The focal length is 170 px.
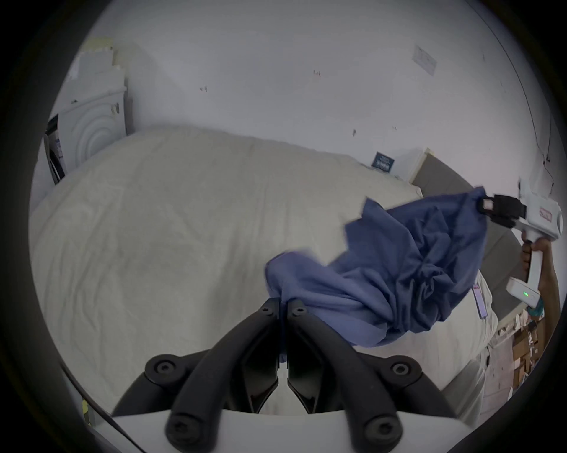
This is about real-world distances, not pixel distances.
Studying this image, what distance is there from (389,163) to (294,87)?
2.814 feet

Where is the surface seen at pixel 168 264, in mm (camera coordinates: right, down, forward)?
(-200, 65, 242)

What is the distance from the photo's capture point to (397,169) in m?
1.06

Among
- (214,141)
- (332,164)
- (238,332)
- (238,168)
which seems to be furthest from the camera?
(332,164)

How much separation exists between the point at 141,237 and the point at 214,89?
3.201ft

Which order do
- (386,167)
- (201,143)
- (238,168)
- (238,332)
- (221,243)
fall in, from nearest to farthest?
(238,332), (221,243), (238,168), (201,143), (386,167)

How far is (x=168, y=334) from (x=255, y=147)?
0.76 m

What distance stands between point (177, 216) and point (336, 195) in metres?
0.47

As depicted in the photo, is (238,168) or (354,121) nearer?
(238,168)

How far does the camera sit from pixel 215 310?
0.709 feet

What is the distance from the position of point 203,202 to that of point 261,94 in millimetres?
821

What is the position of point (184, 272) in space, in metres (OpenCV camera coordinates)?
(-0.167, 0.076, 0.242)

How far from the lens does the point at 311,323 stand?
0.253ft

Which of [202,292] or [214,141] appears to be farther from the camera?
[214,141]

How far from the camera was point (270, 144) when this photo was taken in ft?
2.67

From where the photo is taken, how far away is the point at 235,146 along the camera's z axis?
68.4 centimetres

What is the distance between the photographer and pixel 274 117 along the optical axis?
0.87m

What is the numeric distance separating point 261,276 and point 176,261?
15.3 centimetres

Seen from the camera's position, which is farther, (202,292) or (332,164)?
(332,164)

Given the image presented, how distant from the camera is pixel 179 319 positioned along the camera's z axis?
18.9 centimetres

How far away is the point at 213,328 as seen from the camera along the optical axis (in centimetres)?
19.6

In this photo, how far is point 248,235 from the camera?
33.0cm

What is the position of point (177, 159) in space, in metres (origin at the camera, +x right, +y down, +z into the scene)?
(-0.379, -0.240, 0.487)
